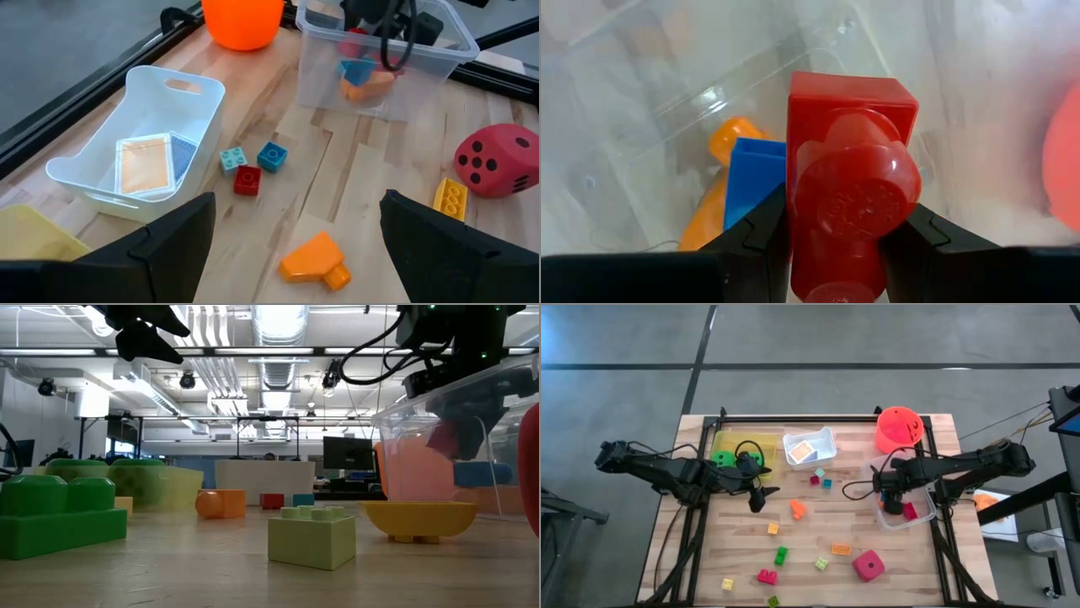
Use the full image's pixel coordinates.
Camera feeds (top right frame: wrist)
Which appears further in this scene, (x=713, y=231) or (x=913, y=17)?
(x=913, y=17)

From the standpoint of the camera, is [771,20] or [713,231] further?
[771,20]

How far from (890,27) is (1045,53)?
0.120 m

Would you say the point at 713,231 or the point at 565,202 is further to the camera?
the point at 565,202

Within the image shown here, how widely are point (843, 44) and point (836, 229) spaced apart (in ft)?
0.438

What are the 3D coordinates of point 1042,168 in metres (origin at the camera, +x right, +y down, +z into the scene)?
(0.173, 0.014, 0.201)

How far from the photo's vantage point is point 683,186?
17.2 cm

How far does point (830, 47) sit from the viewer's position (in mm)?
168

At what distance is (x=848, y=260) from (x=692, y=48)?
14.3 centimetres

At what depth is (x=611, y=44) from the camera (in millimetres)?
148

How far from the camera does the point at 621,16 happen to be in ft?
0.479

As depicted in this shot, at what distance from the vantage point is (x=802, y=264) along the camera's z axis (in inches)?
2.92

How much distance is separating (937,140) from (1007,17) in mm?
94

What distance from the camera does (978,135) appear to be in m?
0.200

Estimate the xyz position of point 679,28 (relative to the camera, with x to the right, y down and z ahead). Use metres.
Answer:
(-0.072, -0.068, 0.152)

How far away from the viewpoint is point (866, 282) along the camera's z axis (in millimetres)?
72

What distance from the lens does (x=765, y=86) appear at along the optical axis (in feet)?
0.546
